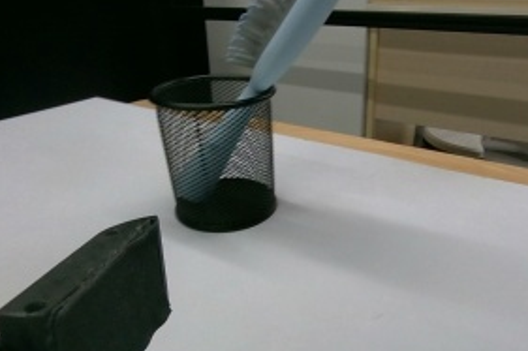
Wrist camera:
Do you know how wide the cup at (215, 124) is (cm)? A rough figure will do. 8 centimeters
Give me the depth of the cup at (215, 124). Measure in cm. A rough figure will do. 27 centimeters
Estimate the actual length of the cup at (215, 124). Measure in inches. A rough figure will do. 5 inches
